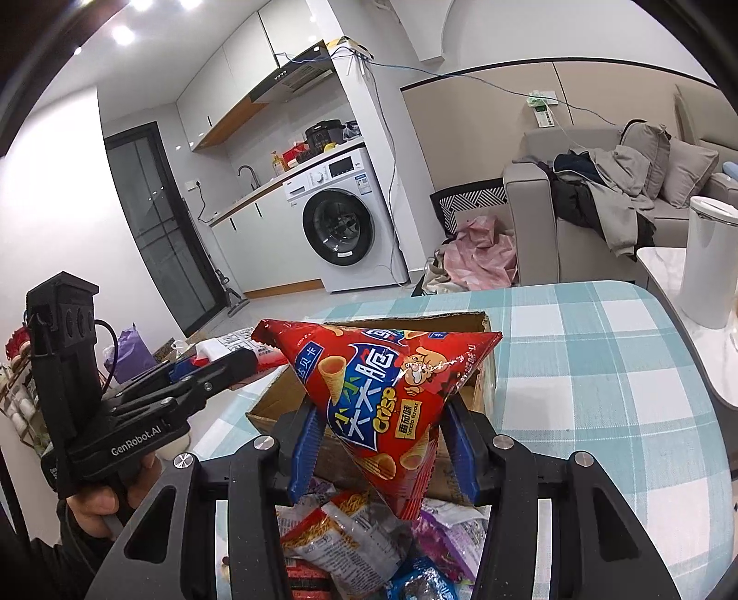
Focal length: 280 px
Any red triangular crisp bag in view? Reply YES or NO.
YES
